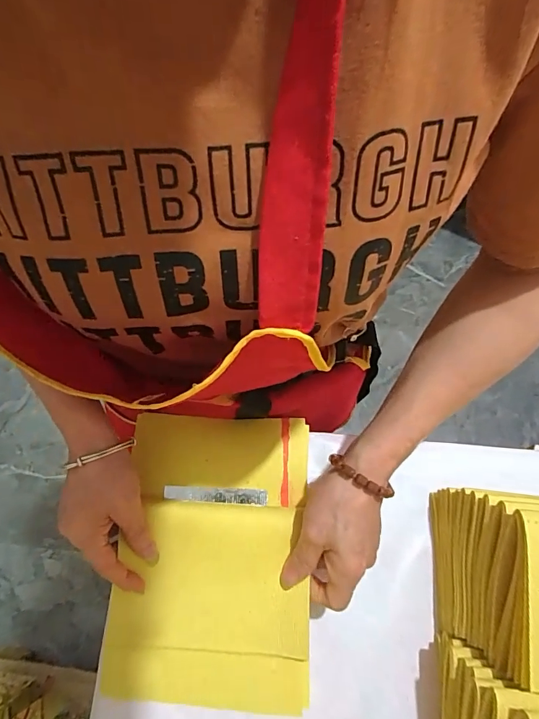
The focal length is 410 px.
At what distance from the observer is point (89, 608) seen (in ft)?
3.574

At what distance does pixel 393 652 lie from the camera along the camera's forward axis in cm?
34.5

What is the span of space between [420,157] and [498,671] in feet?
1.092

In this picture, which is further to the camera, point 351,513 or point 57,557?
point 57,557

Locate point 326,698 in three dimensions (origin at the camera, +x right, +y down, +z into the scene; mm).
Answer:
(46, 281, 326)

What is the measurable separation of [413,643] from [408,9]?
0.419 metres

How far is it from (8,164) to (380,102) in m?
0.135

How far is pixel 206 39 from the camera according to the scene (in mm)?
138

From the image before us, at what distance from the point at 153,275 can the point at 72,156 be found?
0.051m

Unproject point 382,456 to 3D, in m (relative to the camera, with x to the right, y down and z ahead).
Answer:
(0.078, 0.070, 0.294)

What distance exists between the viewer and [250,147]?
156 mm

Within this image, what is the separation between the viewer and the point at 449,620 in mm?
339

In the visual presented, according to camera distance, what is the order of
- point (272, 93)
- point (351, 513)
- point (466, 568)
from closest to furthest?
point (272, 93) → point (351, 513) → point (466, 568)

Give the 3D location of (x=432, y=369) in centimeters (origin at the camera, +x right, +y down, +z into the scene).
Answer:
(11.4, 0.9, 30.2)

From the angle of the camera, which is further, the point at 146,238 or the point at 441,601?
the point at 441,601

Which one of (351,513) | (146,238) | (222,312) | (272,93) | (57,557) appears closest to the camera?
(272,93)

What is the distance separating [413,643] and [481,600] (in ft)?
0.267

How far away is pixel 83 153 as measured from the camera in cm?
15.1

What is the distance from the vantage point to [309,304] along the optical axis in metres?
0.182

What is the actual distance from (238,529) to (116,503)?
10.3 cm

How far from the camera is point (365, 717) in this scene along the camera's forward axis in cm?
32.4

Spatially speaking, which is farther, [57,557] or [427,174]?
[57,557]

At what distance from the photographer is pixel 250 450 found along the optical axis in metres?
0.366
